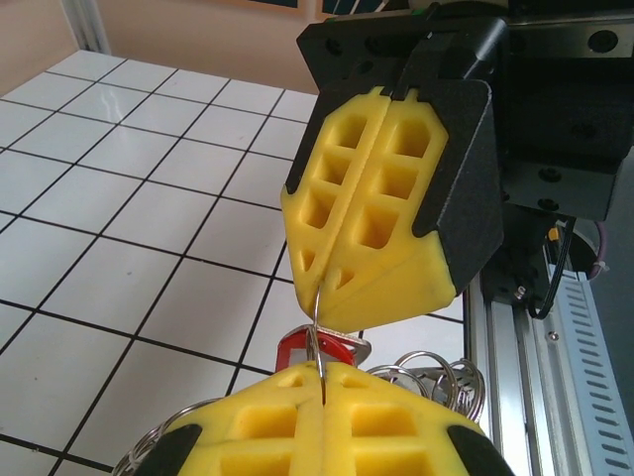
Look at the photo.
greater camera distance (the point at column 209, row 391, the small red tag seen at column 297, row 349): the point at column 209, row 391
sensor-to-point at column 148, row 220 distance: 450 millimeters
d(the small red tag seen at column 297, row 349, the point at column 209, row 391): 254 millimeters
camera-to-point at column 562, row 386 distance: 353 millimeters
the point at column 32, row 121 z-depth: 561 millimeters
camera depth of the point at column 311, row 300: 105 millimeters
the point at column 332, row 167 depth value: 115 millimeters
